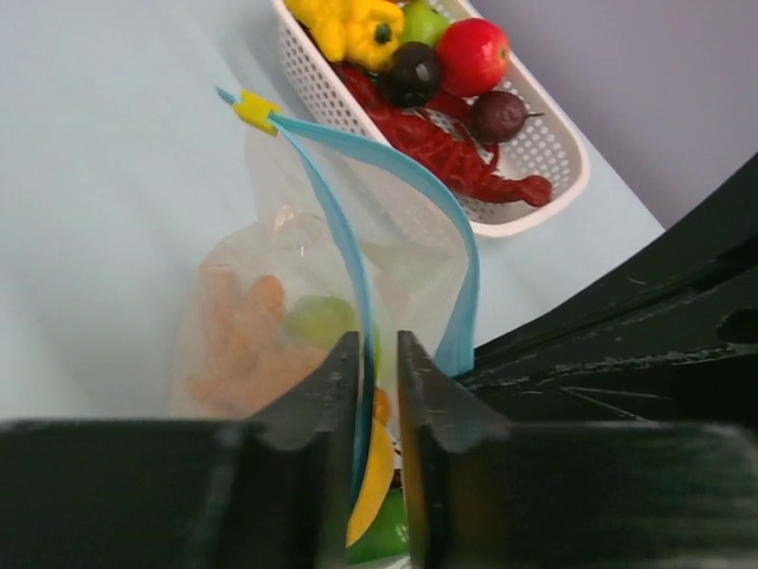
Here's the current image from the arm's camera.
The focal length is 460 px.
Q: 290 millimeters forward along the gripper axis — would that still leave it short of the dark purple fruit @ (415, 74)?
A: Yes
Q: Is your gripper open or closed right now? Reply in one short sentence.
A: My gripper is slightly open, with a narrow gap between its fingers.
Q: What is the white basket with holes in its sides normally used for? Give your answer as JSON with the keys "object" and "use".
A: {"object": "white basket", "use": "holding and carrying items such as fruit and vegetables"}
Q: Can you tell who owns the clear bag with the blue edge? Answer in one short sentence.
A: No, I can't tell from the photo who owns the bag.
